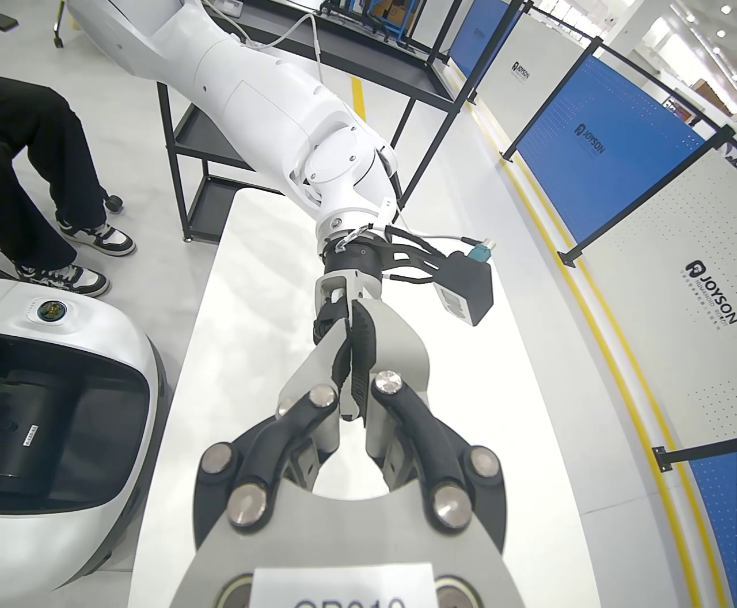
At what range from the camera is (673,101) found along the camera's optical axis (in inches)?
46.10

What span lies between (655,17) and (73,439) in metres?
5.229

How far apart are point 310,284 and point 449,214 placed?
1.088m

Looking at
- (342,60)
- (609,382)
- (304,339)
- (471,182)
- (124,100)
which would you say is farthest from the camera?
(471,182)

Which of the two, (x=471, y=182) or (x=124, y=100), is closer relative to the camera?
(x=124, y=100)

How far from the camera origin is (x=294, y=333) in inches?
15.35

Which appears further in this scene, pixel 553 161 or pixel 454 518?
pixel 553 161

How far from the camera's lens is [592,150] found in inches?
55.46

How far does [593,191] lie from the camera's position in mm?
1407

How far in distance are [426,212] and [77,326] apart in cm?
122.4

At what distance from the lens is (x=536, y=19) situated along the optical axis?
1.587 meters

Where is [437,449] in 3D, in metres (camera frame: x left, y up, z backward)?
(-0.016, -0.038, -0.066)

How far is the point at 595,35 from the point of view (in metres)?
1.369

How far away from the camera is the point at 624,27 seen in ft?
8.897

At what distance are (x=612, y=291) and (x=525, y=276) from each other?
44.0 cm

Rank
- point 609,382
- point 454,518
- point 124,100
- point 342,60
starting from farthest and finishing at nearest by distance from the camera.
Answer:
point 609,382 > point 124,100 > point 342,60 > point 454,518

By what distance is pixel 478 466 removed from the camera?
0.064 metres

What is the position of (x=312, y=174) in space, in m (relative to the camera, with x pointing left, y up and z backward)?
(0.054, 0.106, -0.265)

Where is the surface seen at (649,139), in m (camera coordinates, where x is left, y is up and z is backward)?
(-1.265, 0.673, -1.202)

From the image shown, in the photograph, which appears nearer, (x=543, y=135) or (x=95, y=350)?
(x=95, y=350)

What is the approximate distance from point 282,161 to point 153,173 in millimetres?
954

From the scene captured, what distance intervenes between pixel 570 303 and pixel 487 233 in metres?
0.528

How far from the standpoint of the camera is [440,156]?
159.4 centimetres
